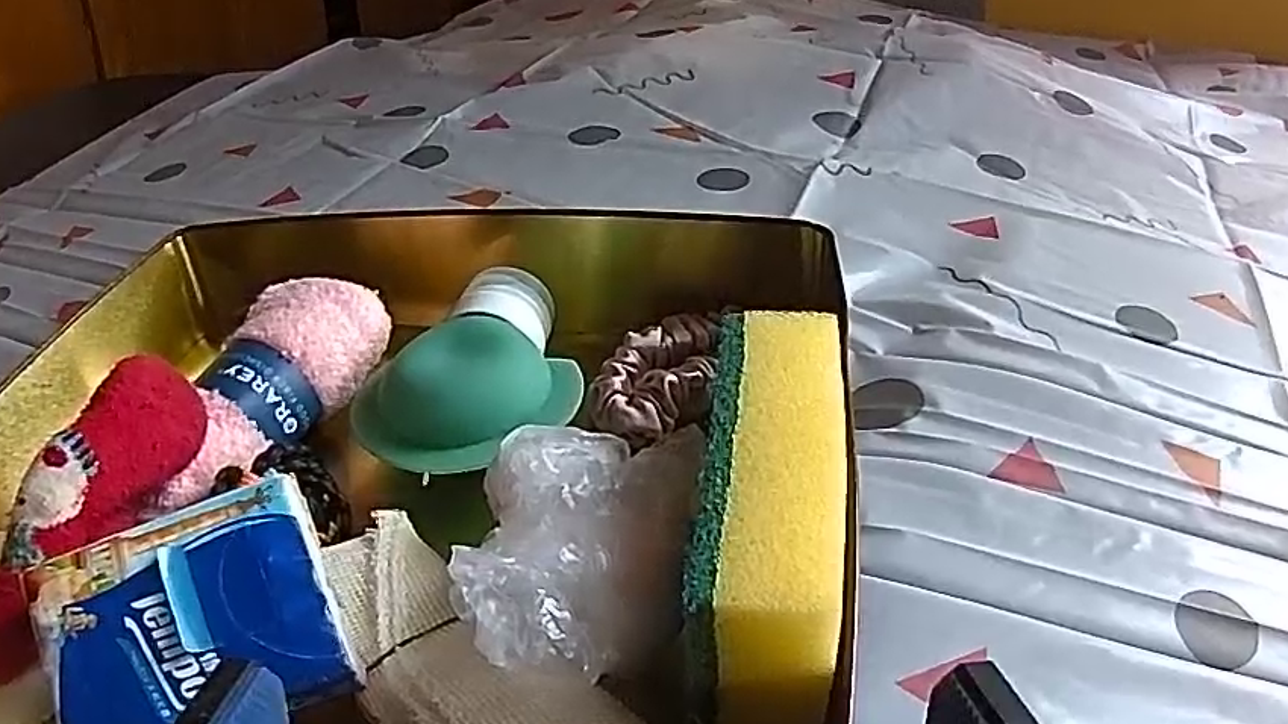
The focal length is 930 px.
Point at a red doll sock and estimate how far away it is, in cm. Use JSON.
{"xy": [128, 447], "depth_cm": 24.3}
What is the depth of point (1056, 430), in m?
0.306
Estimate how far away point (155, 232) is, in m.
0.489
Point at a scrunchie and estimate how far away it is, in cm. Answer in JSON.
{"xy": [650, 371], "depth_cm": 32.5}
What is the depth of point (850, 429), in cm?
20.9
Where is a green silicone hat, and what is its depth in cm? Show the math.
Location: (468, 394)
Opposite edges: (366, 447), (541, 351)
Apparent size = √((541 − 366)² + (447 − 351)²) = 200 px
Actual size ≈ 6.3 cm
Distance from the camera = focal length × actual size / apparent size = 930 × 6.3 / 200 = 29.3 cm
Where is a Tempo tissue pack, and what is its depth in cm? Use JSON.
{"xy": [196, 629], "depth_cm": 19.0}
